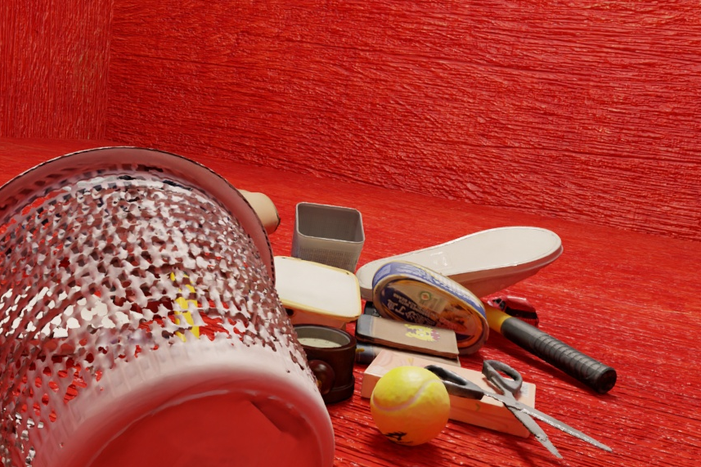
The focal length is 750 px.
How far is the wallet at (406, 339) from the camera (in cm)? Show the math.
Opposite edges: (356, 326), (458, 349)
True size across the line of sight ≈ 11.6 cm
Apparent size = sqrt((458 - 356)^2 + (349 - 326)^2) = 105 px
Distance from the camera = focal length * true size / apparent size = 750 * 11.6 / 105 = 82.9 cm
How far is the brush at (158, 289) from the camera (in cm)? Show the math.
Opposite edges: (91, 294), (224, 294)
True size across the line of sight ≈ 15.4 cm
Apparent size = 224 - 91 = 133 px
Distance from the camera = focal length * true size / apparent size = 750 * 15.4 / 133 = 86.8 cm
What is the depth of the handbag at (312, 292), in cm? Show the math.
Opposite edges: (275, 290), (359, 290)
True size across the line of sight ≈ 9.7 cm
Apparent size = 359 - 275 = 84 px
Distance from the camera = focal length * true size / apparent size = 750 * 9.7 / 84 = 86.6 cm
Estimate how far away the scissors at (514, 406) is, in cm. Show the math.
Opposite edges: (425, 367), (611, 451)
True size across the line of sight ≈ 17.9 cm
Apparent size = sqrt((611 - 425)^2 + (451 - 367)^2) = 204 px
Distance from the camera = focal length * true size / apparent size = 750 * 17.9 / 204 = 65.8 cm
